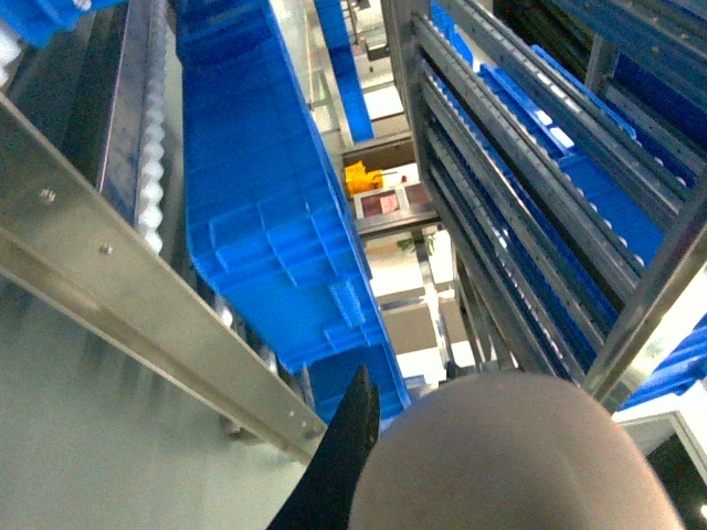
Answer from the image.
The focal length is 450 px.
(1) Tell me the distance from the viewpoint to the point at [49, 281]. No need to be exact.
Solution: 0.33m
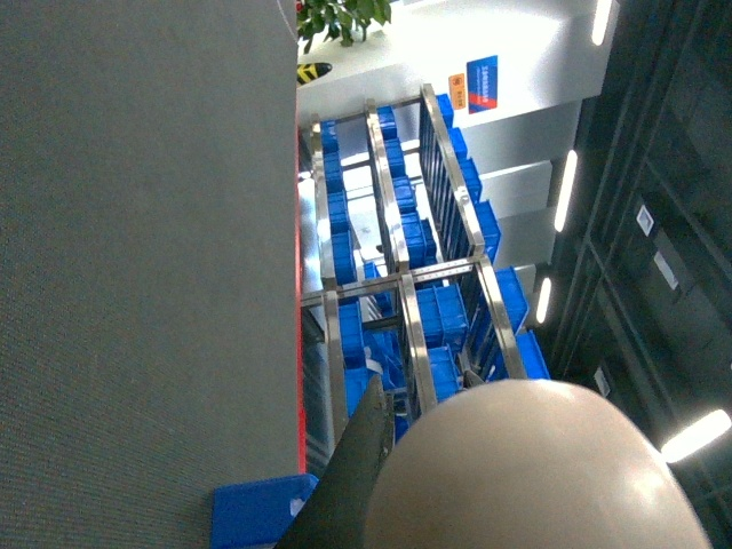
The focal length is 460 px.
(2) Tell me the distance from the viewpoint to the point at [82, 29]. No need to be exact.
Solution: 0.33m
